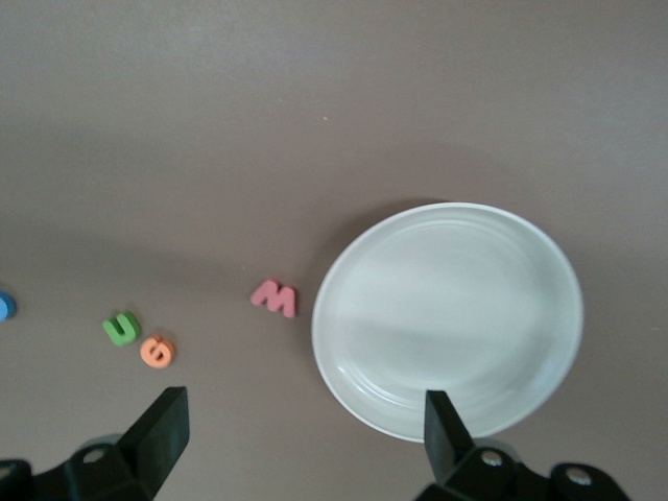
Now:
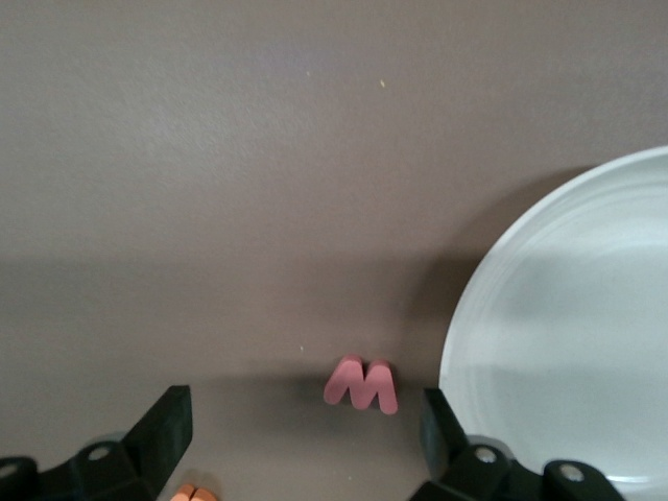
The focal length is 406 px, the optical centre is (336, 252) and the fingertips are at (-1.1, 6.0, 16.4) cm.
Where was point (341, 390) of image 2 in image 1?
[262, 297]
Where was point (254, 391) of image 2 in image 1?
[207, 286]
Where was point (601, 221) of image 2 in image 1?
[434, 233]
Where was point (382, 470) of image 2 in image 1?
[279, 350]
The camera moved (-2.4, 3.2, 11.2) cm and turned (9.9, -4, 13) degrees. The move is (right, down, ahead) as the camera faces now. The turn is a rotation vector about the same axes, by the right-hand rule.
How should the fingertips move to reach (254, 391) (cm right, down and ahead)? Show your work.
In image 1: (207, 286)
Lens distortion: small
Without the rotation = (207, 286) rotated by (-9.9, 4, -13) degrees = (252, 382)
Parallax in y = 382 - 391 = -9 px, too small to triangulate
Depth by eye ~ 20.4 cm
Right of the camera = (x - centre x) * depth / focal length = (254 - 336) * 20.4 / 406 = -4.1 cm
Down from the camera = (y - centre y) * depth / focal length = (391 - 252) * 20.4 / 406 = 7.0 cm
Offset = (right, down, depth) - fingertips = (-4.1, 7.0, 20.4) - (-1.1, 6.0, 16.4) = (-3.0, 1.0, 4.0) cm
Is that point where the fingertips would close? no
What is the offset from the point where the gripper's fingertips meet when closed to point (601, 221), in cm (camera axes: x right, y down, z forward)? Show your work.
In image 1: (434, 233)
Lens distortion: small
Without the rotation = (434, 233) rotated by (-9.9, 4, -13) degrees = (466, 278)
Parallax in x = 466 - 601 = -135 px
Pixels from centre = 466 - 336 = 130 px
Depth = (focal length * move right - pixels from centre * move ahead) / parallax = (406 * (-2.4) - 130 * 11.2) / (-135) = (-974.4 - 1456) / (-135) = -2430.4 / (-135) = 18.0 cm
Right of the camera ~ 11.9 cm
Down from the camera ~ -1.4 cm
Offset = (right, down, depth) - fingertips = (11.9, -1.4, 18.0) - (-1.1, 6.0, 16.4) = (13.0, -7.4, 1.6) cm
Is that point where the fingertips would close? no
